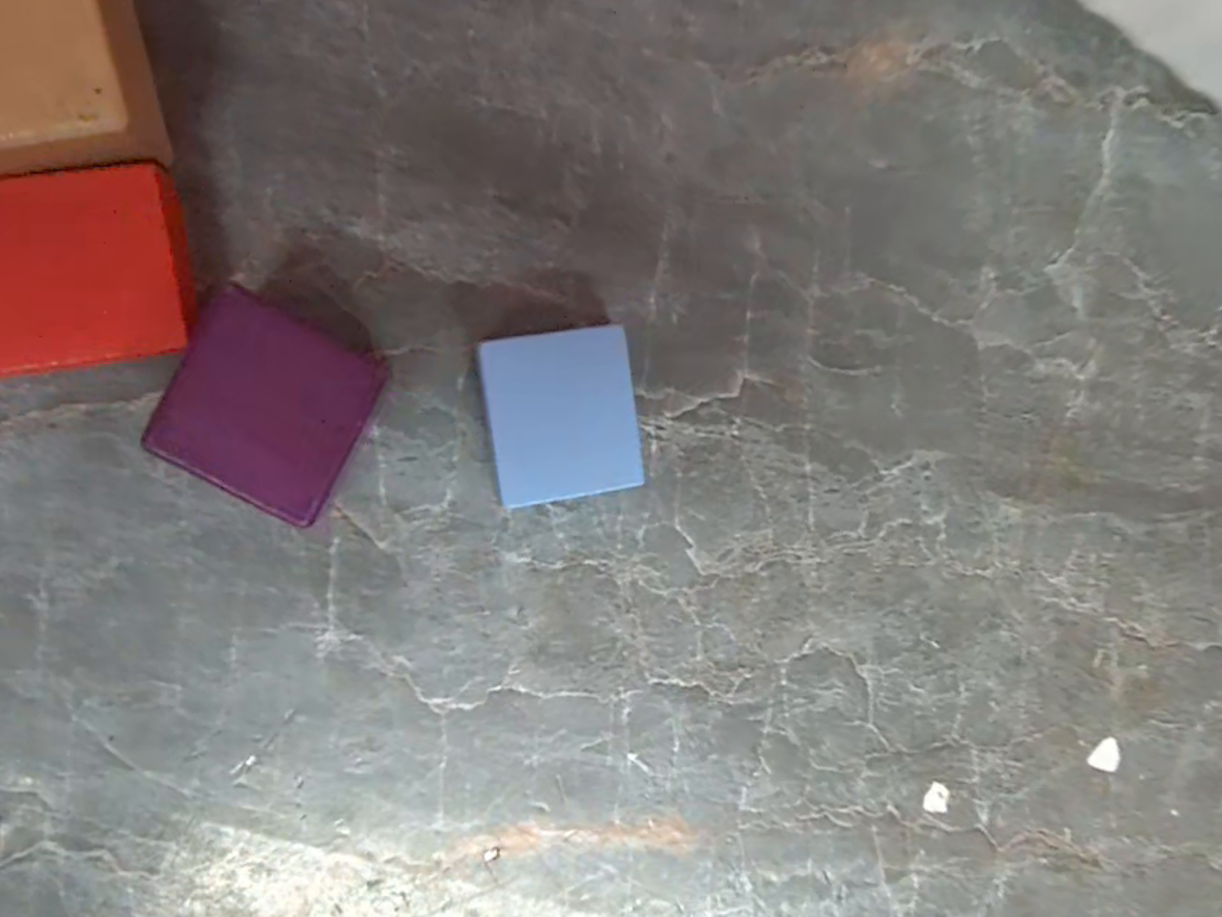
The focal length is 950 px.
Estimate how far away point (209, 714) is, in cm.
18.5
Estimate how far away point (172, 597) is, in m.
0.181
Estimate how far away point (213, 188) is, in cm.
17.7
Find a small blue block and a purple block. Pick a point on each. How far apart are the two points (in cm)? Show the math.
Small blue block: at (557, 389), depth ≈ 18.2 cm
Purple block: at (269, 402), depth ≈ 15.5 cm
Difference across the image ≈ 4.4 cm
Depth difference = 18.2 − 15.5 = 2.7 cm
Total distance = √(difference across the image² + depth difference²) = √(4.4² + 2.7²) = 5.2 cm
